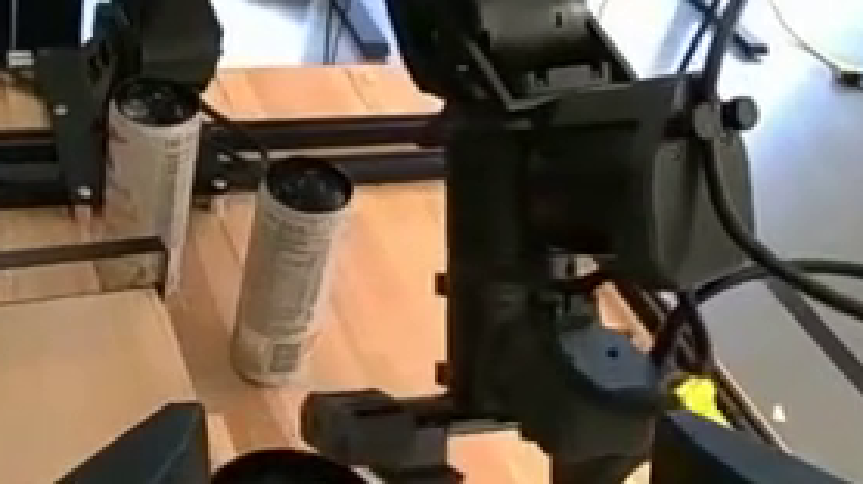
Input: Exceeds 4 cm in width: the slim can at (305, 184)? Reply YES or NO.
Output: YES.
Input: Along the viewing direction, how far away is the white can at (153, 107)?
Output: About 63.9 cm.
